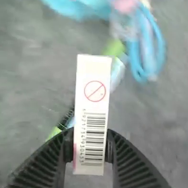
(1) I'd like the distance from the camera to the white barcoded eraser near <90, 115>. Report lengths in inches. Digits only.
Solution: 4.6
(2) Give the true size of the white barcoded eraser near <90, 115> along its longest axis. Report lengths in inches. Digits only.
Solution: 2.6
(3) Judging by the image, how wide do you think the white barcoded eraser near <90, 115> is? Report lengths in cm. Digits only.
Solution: 1.8
